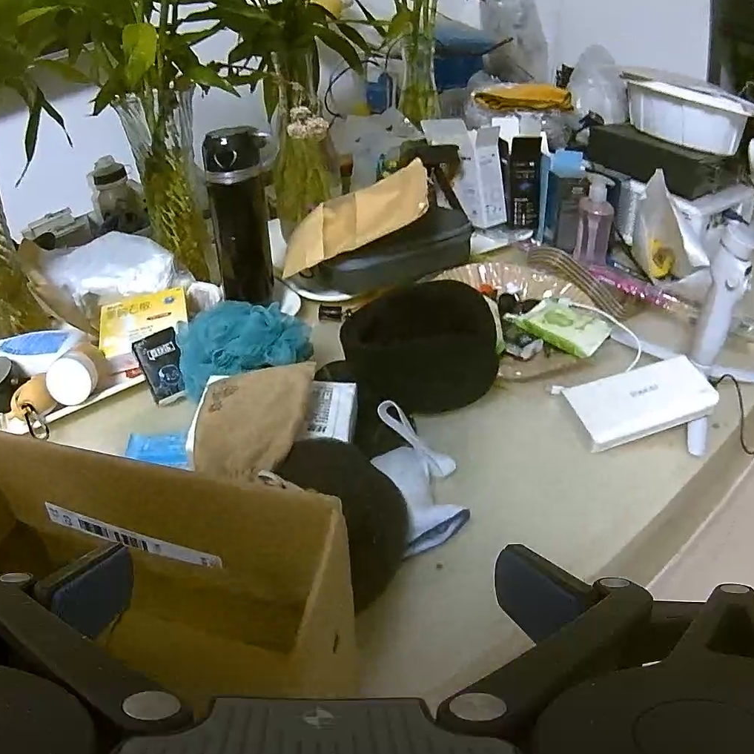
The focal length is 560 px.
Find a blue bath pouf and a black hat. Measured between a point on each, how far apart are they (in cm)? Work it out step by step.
Blue bath pouf: at (243, 337), depth ≈ 50.3 cm
Black hat: at (425, 345), depth ≈ 46.4 cm
Difference across the image ≈ 15.9 cm
Depth difference = 50.3 - 46.4 = 3.9 cm
Total distance = sqrt(difference across the image^2 + depth difference^2) = sqrt(15.9^2 + 3.9^2) = 16.4 cm
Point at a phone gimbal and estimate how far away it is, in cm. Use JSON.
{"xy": [725, 285], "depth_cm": 42.4}
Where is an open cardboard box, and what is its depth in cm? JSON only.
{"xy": [191, 567], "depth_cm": 29.3}
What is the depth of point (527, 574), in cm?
10.5
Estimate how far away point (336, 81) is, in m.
1.16
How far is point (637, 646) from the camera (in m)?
0.07
